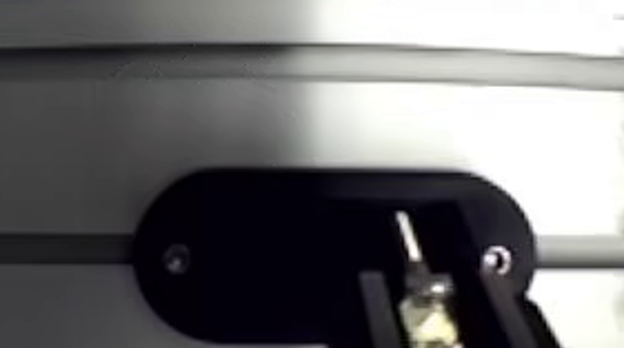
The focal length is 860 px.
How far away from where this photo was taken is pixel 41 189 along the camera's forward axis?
219mm

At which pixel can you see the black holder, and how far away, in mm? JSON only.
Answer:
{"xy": [232, 256], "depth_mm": 214}

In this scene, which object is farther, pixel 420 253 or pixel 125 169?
pixel 125 169

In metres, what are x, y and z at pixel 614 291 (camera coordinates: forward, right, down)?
(0.230, 0.086, 0.033)

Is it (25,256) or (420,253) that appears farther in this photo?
(25,256)

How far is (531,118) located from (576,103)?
0.014 meters

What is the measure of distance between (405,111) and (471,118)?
18 mm

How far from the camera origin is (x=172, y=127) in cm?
21.9

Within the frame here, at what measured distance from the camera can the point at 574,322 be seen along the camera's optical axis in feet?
0.755

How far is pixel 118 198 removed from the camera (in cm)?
22.0

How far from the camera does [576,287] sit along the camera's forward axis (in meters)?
0.229

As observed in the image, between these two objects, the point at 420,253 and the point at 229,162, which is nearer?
the point at 420,253

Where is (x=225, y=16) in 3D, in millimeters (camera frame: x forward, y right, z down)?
(216, -22, -41)

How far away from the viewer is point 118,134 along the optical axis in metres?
0.218

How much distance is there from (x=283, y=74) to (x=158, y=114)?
34 mm

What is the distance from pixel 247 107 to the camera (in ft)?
0.719

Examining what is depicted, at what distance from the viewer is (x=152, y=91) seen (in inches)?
8.56
